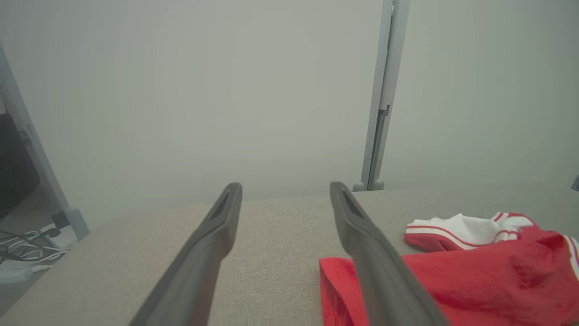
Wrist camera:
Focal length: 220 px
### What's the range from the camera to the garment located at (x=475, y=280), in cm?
Approximately 20.3 cm

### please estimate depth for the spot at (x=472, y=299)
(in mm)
Approximately 196 mm

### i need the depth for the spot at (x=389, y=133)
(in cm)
Approximately 73.3 cm

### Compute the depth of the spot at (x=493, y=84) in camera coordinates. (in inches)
Approximately 27.2 in

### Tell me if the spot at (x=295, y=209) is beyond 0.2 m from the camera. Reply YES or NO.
YES

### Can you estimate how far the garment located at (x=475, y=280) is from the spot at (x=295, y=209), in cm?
Approximately 27.5 cm

